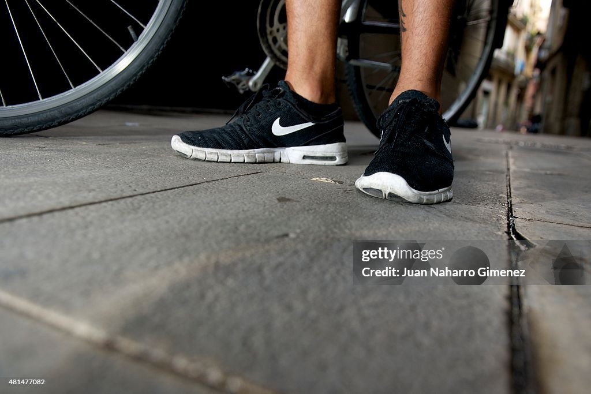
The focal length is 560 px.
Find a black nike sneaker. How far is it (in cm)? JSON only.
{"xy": [272, 132], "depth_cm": 87.9}
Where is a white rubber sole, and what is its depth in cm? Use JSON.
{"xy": [268, 154], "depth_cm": 88.9}
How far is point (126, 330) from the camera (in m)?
0.412
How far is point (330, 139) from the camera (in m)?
0.909
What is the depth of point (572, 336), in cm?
43.9
